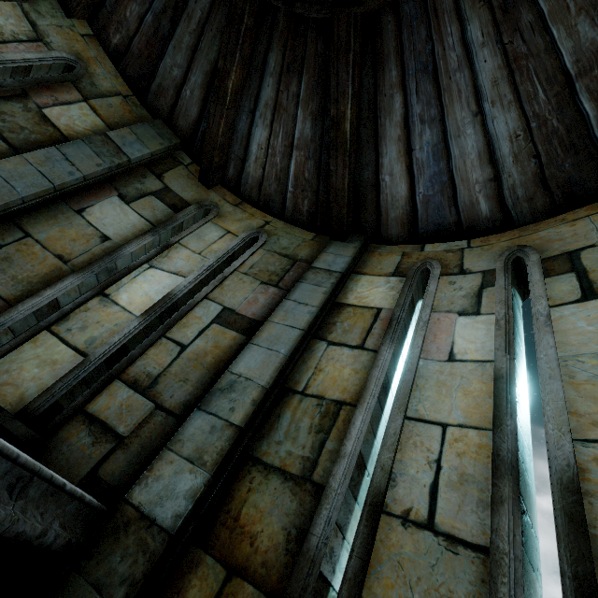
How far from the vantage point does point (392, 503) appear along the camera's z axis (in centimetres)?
177

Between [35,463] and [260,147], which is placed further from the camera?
[260,147]

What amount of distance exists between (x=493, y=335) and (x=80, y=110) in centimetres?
580

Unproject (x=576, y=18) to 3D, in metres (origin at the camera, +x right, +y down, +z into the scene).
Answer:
(2.25, -2.28, 2.43)

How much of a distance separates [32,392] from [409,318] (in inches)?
143

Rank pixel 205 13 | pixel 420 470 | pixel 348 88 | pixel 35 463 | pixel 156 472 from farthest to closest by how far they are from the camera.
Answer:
pixel 205 13 → pixel 348 88 → pixel 156 472 → pixel 420 470 → pixel 35 463

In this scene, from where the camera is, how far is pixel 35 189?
11.2ft

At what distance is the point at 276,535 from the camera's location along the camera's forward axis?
1.83 m

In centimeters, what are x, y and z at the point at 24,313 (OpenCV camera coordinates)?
(-271, 14, 295)

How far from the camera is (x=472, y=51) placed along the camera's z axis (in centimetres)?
281

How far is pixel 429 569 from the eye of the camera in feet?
4.86

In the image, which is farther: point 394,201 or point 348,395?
point 394,201

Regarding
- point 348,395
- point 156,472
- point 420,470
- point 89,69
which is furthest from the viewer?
point 89,69

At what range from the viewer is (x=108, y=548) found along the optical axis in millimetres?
1804

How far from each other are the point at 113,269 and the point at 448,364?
12.6 ft

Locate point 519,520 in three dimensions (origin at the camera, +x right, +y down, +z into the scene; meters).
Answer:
(1.09, 1.10, 1.48)

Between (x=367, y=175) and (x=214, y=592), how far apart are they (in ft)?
13.8

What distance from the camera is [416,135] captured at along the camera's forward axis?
342cm

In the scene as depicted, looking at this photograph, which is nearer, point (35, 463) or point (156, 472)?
point (35, 463)

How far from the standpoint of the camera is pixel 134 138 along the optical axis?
14.6ft

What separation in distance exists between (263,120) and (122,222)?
2.35 m

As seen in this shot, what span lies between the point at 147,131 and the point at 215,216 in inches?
66.4

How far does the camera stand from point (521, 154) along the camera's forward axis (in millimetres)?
3100
